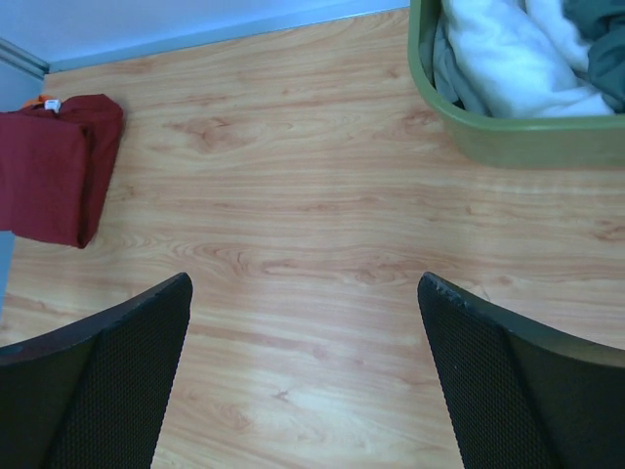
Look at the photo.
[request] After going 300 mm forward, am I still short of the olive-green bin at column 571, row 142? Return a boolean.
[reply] False
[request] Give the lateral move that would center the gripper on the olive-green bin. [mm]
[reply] 194 mm right
